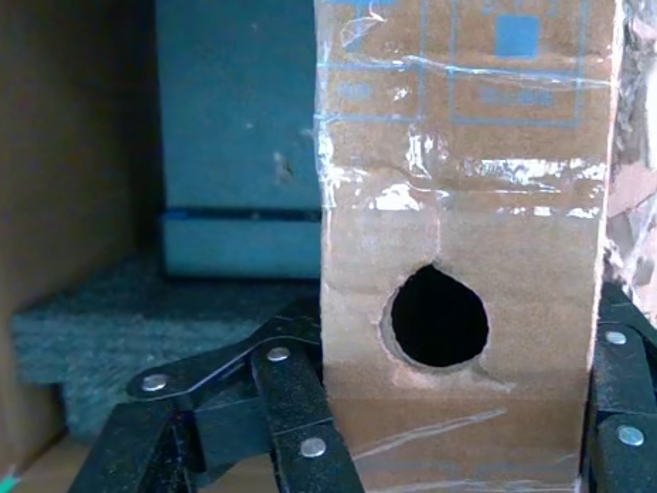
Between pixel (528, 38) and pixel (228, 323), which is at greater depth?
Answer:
Pixel (228, 323).
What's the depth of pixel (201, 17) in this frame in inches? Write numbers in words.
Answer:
Sixteen inches.
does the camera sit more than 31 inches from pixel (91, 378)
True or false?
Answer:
False.
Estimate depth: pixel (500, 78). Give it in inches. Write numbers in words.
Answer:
Four inches.
